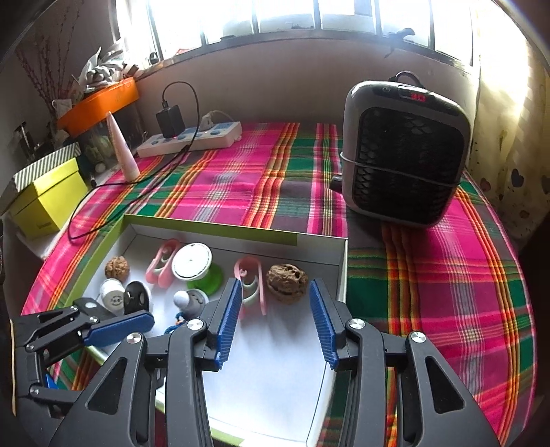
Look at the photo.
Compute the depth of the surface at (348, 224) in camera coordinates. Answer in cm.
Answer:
20.2
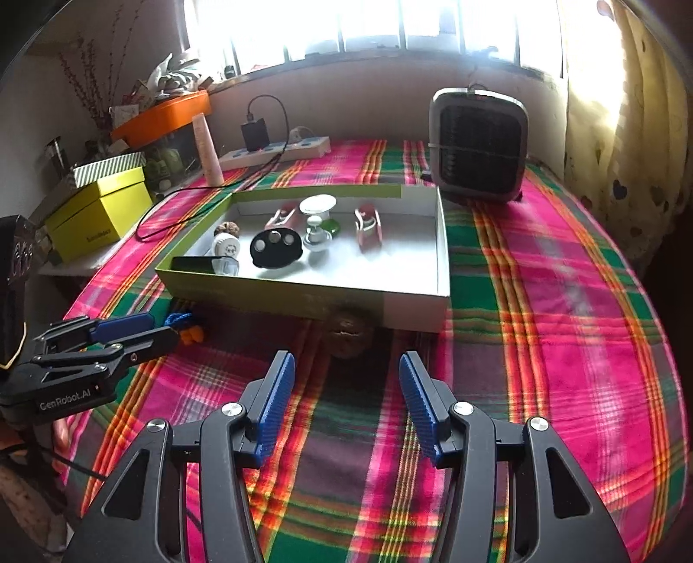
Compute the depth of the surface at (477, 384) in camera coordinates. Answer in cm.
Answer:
13.7
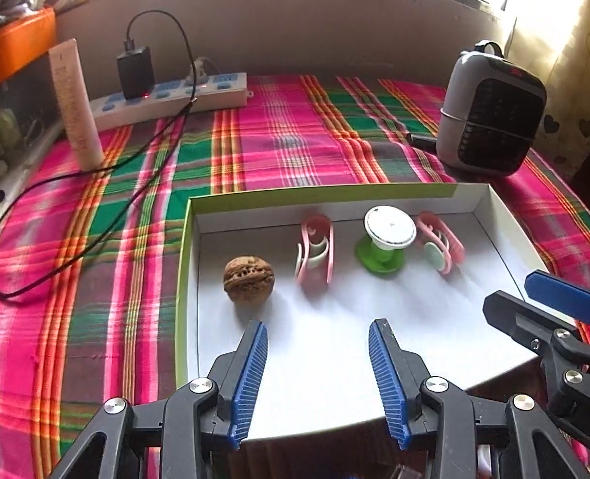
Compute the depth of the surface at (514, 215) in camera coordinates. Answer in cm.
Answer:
24.8
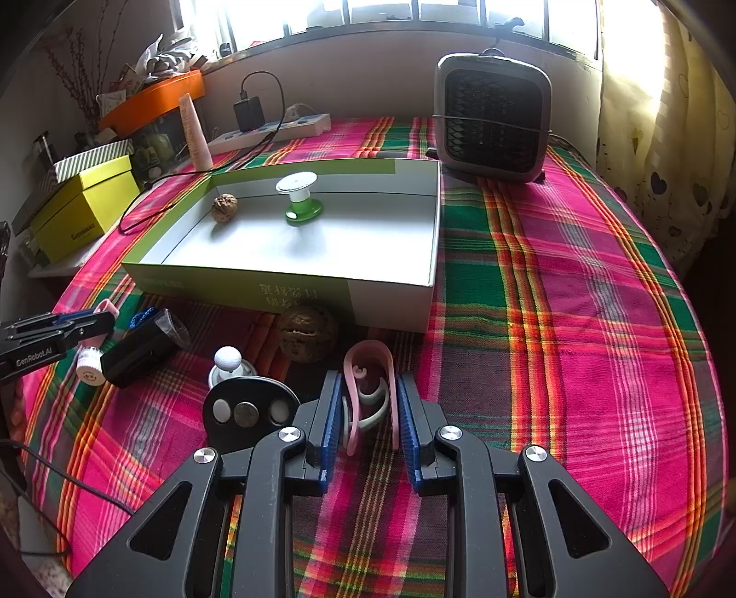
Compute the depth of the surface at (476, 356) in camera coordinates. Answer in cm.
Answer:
13.5
